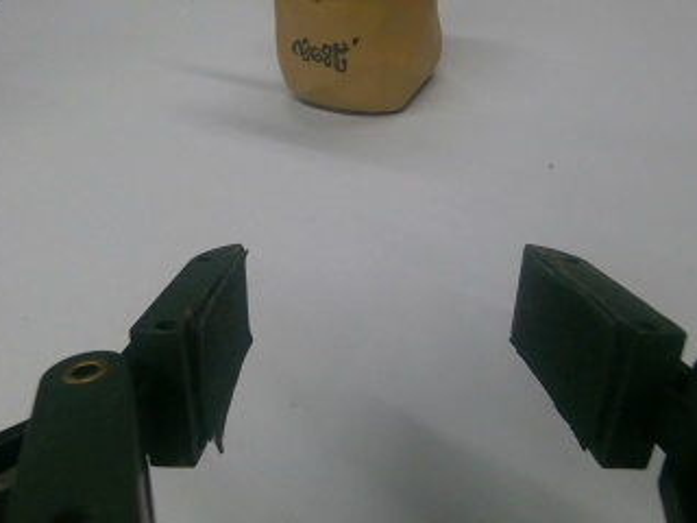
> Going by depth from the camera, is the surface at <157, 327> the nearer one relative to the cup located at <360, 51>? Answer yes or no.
Yes.
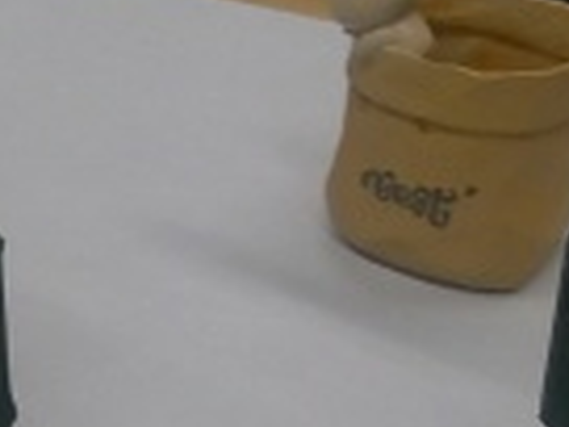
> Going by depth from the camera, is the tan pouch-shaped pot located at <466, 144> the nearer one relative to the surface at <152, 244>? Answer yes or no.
Yes.
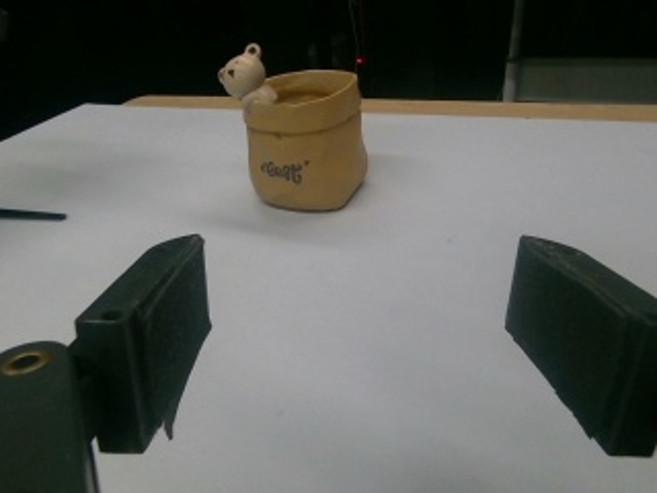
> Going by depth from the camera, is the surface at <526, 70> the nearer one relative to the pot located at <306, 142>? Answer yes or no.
No.
